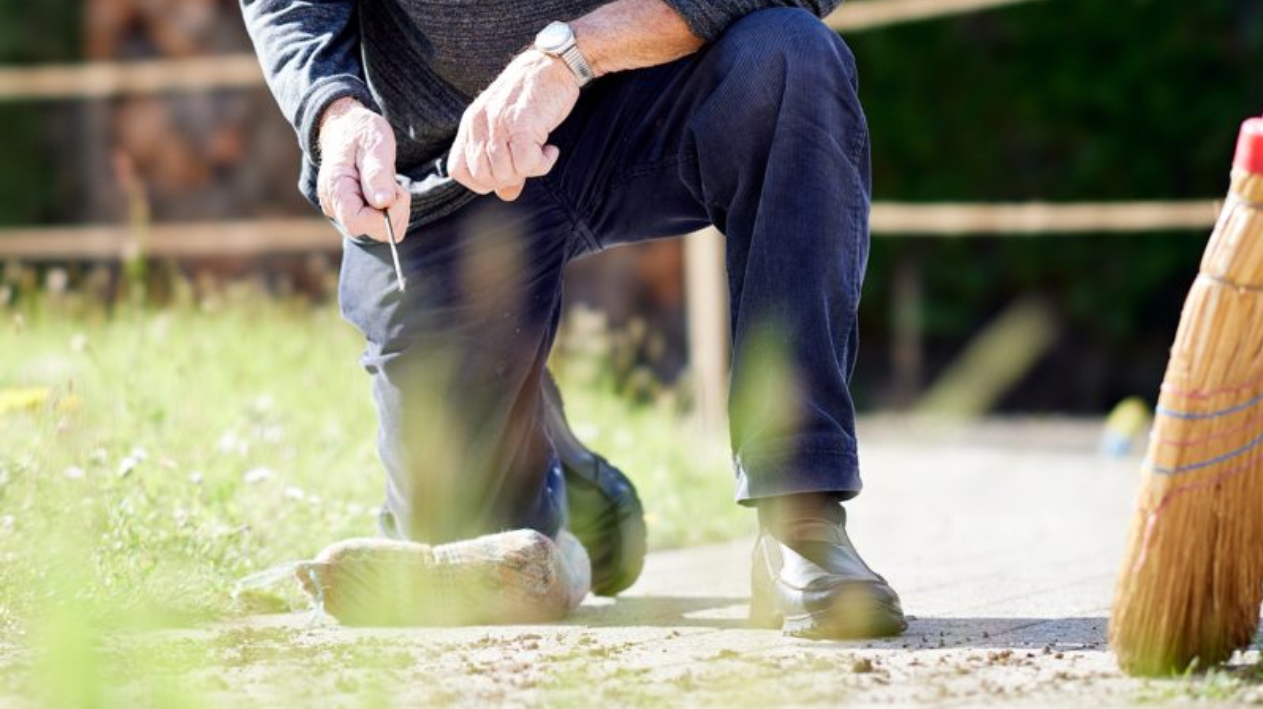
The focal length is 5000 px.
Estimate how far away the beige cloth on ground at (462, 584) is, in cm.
503.9
